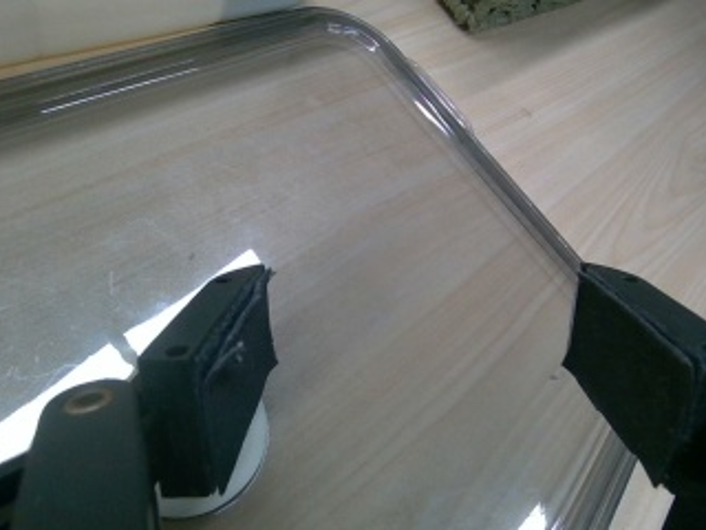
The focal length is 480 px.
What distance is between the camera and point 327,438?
0.126 meters

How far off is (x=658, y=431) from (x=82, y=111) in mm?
155

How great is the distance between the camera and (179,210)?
0.136 meters

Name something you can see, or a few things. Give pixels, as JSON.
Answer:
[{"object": "clear tray", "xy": [482, 166]}]

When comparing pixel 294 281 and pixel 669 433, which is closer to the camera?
pixel 669 433

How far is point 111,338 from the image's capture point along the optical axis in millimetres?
116

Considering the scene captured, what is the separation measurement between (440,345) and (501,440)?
0.034 metres

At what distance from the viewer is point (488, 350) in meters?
0.158

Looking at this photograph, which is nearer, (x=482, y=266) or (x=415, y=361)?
(x=415, y=361)

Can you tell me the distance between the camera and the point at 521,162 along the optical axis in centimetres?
20.9

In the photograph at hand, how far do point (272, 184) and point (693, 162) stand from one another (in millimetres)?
263

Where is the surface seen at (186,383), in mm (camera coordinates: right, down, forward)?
(-22, 16, 65)

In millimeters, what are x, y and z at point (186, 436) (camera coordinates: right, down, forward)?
(-23, 24, 67)

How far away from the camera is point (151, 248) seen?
0.423ft

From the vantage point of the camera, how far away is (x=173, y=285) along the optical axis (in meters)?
0.127

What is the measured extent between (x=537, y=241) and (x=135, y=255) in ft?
0.477

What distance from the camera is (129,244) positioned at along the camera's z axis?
12.7cm

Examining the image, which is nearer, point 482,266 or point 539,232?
point 482,266
